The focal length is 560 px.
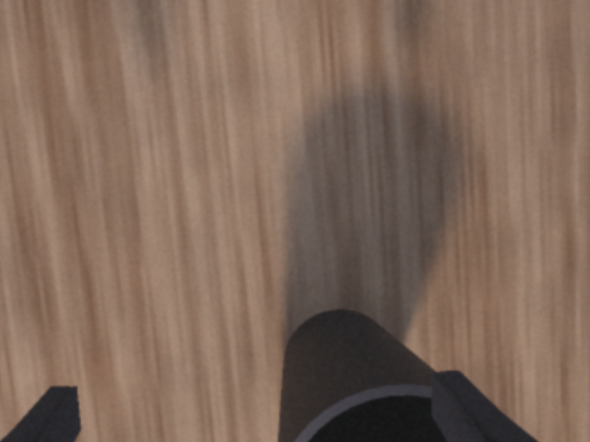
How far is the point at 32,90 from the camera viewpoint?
0.215 meters

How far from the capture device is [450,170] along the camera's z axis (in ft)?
0.784

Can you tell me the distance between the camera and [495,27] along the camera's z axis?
0.231 meters

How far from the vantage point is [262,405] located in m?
0.248

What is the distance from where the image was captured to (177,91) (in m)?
0.221

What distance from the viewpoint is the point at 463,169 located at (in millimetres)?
239

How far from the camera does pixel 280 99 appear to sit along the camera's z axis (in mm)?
226
